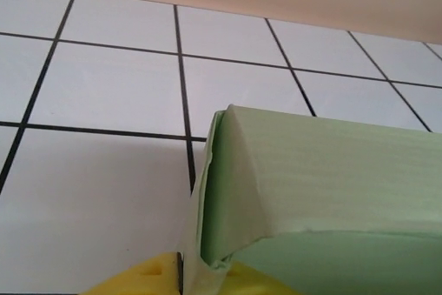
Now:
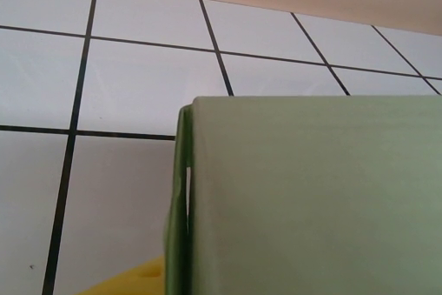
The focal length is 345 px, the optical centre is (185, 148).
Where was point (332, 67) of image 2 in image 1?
[294, 70]
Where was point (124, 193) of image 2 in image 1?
[60, 180]
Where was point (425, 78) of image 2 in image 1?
[392, 82]
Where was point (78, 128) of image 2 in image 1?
[29, 122]
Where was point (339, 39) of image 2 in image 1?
[309, 44]
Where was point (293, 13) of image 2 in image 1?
[267, 19]
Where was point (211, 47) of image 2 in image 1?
[175, 50]
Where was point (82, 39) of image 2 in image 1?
[50, 42]
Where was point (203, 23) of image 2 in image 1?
[172, 27]
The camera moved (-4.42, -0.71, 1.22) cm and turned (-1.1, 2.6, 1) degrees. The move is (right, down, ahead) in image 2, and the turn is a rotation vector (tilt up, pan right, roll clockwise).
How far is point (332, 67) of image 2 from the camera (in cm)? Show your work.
Same point in image 1: (294, 70)
Lens distortion: small
With the camera's turn undone = (294, 70) rotated by (1.1, -2.6, -1) degrees = (276, 62)
Parallax in x = 276 - 332 = -56 px
Pixels from centre = 276 - 185 = 91 px
Depth = (focal length · move right - pixels from centre · move ahead) / parallax = (345 · (-4.42) - 91 · 1.22) / (-56) = (-1524.9 - 111.02) / (-56) = -1635.92 / (-56) = 29.2 cm
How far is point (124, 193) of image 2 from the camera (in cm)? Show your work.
Same point in image 1: (60, 180)
Lens distortion: small
With the camera's turn undone = (60, 180) rotated by (1.1, -2.6, -1) degrees = (43, 176)
Parallax in x = 43 - 124 = -81 px
Pixels from centre = 43 - 185 = -142 px
Depth = (focal length · move right - pixels from centre · move ahead) / parallax = (345 · (-4.42) - (-142) · 1.22) / (-81) = (-1524.9 - (-173.24)) / (-81) = -1351.66 / (-81) = 16.7 cm
